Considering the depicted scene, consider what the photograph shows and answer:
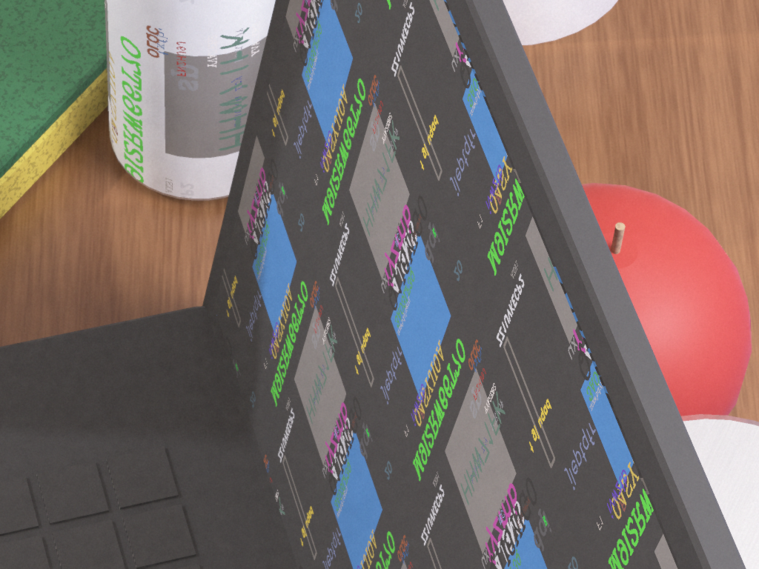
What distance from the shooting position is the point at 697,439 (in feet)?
2.113

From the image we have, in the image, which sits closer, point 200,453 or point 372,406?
point 372,406

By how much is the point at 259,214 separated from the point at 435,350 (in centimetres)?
12.5

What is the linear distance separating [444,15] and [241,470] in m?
0.207

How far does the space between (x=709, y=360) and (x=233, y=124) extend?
0.519ft

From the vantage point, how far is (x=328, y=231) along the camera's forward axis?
2.187 feet

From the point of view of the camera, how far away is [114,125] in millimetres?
809

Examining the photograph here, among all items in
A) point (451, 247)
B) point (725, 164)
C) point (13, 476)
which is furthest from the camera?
point (725, 164)

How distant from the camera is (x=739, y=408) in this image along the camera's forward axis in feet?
2.571

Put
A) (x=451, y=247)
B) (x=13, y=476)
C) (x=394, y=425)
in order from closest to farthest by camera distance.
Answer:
(x=451, y=247)
(x=394, y=425)
(x=13, y=476)

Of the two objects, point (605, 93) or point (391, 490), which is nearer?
point (391, 490)

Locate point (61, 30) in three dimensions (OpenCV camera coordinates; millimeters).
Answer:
(-94, -75, 821)

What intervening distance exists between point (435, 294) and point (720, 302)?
0.144 metres

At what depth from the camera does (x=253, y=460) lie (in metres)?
0.750

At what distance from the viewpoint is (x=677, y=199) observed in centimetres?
82.7

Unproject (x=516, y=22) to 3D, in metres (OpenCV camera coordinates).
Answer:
(0.042, -0.080, 0.851)

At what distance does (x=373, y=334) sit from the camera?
0.644m

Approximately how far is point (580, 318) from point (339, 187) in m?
0.138

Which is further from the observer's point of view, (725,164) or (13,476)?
(725,164)

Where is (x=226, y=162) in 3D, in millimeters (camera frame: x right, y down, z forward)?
(-44, -35, 800)

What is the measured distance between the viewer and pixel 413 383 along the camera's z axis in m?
0.621

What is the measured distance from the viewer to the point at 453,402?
59.8 cm

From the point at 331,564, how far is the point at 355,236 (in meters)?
0.093
